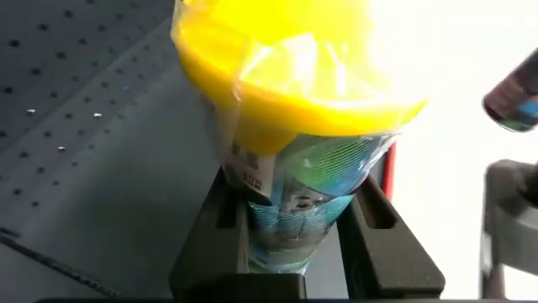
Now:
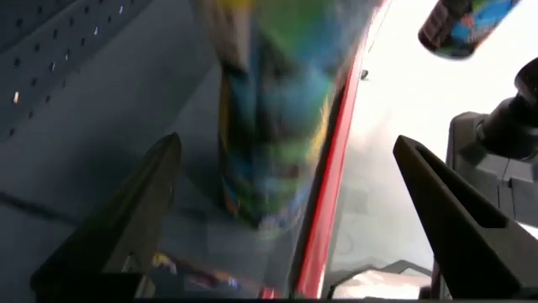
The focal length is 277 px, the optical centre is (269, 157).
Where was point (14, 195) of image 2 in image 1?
[56, 258]
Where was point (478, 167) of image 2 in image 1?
[519, 221]
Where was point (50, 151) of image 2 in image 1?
[91, 208]
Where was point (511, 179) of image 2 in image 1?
out of view
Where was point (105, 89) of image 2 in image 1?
[146, 138]
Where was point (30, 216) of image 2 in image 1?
[72, 284]
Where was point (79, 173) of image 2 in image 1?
[122, 234]
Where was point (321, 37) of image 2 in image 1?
moved
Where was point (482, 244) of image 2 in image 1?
on the gripper
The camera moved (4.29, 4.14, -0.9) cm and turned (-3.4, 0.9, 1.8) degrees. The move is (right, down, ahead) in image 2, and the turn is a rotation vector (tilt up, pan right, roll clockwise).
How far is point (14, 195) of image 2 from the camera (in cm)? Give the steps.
In image 1: (56, 258)
Lens distortion: small
Corrected for the turn = (56, 258) rotated by (3.4, -0.9, -1.8) degrees = (56, 247)
Shift in y = 247 - 195 = 52 px
Pixels from centre = 247 - 157 = 90 px
Depth = (focal length × move down - pixels from centre × move ahead) / shift = (277 × 4.14 - 90 × (-0.9)) / 52 = (1146.78 - (-81)) / 52 = 1227.78 / 52 = 23.6 cm
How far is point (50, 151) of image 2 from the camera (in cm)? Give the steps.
In image 1: (91, 208)
Lens distortion: small
Corrected for the turn = (91, 208) rotated by (3.4, -0.9, -1.8) degrees = (88, 197)
Shift in y = 197 - 151 = 46 px
Pixels from centre = 197 - 157 = 40 px
Depth = (focal length × move down - pixels from centre × move ahead) / shift = (277 × 4.14 - 40 × (-0.9)) / 46 = (1146.78 - (-36)) / 46 = 1182.78 / 46 = 25.7 cm
